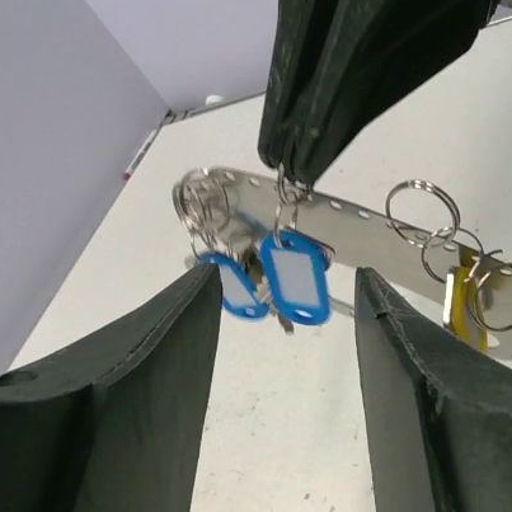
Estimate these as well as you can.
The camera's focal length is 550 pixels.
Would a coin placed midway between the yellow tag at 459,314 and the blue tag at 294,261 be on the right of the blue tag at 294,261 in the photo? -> yes
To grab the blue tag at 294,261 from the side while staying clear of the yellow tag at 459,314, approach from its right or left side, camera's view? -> left
